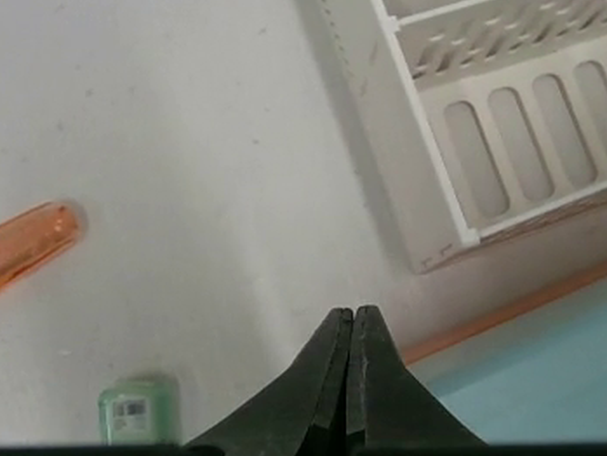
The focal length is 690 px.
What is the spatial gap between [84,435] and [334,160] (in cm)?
16.1

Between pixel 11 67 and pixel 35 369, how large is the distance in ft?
0.448

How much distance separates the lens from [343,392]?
98 millimetres

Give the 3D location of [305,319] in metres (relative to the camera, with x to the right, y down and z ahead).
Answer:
(0.001, 0.041, 0.309)

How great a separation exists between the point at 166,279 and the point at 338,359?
0.211 metres

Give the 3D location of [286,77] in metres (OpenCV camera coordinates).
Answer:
(-0.008, -0.071, 0.328)

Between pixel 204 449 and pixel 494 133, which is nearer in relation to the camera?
pixel 204 449

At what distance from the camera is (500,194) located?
31.7 centimetres

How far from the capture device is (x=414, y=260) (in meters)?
0.306

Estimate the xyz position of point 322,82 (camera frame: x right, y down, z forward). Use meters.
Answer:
(0.010, -0.069, 0.328)

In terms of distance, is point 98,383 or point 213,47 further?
point 213,47

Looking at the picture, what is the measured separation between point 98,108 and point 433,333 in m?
0.184

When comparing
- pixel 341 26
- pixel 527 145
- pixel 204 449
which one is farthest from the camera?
pixel 527 145

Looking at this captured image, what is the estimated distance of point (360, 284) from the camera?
1.023ft

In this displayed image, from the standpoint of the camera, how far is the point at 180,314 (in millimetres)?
309

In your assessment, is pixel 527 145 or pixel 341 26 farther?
pixel 527 145

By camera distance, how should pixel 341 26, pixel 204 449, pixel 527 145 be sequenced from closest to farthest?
1. pixel 204 449
2. pixel 341 26
3. pixel 527 145

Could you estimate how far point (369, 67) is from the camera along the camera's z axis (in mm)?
273

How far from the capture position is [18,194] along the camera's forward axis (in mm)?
317

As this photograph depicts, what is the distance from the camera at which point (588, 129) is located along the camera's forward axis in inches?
12.60

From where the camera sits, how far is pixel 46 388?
0.995 ft

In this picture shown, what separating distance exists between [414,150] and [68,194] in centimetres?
16.0

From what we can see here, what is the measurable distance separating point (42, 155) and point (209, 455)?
0.273 meters
